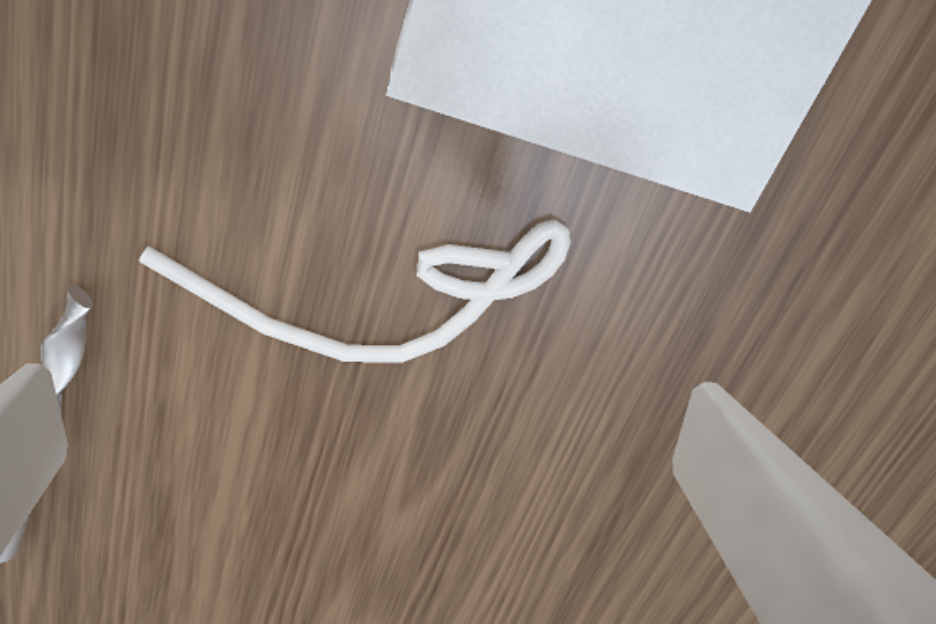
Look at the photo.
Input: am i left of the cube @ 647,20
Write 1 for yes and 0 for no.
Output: 1
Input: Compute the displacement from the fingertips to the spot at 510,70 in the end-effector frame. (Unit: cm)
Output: right by 2.0 / up by 4.7 / forward by 2.0
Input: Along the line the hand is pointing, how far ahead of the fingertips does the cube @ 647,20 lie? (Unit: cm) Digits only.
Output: 2.0
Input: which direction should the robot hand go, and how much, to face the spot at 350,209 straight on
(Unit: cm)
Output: left by 0.7 / up by 0.6
